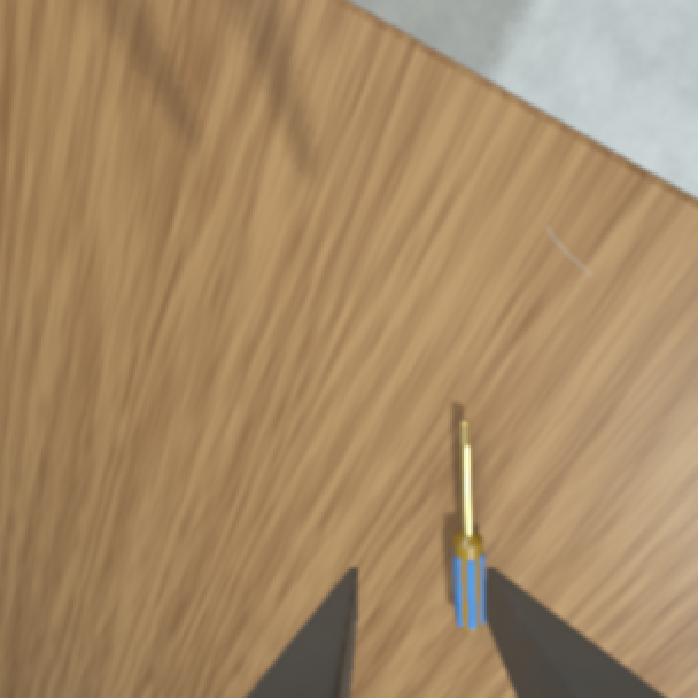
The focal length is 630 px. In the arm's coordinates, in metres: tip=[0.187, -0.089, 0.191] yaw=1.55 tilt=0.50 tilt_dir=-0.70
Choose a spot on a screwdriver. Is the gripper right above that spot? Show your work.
Screwdriver: at (467, 549)
Going straight down, the gripper lands at: (502, 401)
Gap right in the picture ~ -0.007 m
Gap up in the picture ~ -0.066 m
Picture right, in the arm's axes = (cos(yaw), sin(yaw)) = (cos(1.55), sin(1.55)) = (0.021, 1.000)
Picture up, in the arm's axes = (-sin(yaw), cos(yaw)) = (-1.000, 0.021)
Move = gap right * picture right + gap up * picture up = -0.007 * (0.021, 1.000) + (-0.066) * (-1.000, 0.021) = (0.066, -0.008) m
Target = tip + move = (0.187, -0.089) + (0.066, -0.008) = (0.253, -0.097) m
Distance to move = sqrt(0.066**2 + (-0.008)**2) = 0.066 m
Lined up (within 0.02 m)? 0.066 >= 0.02, so no
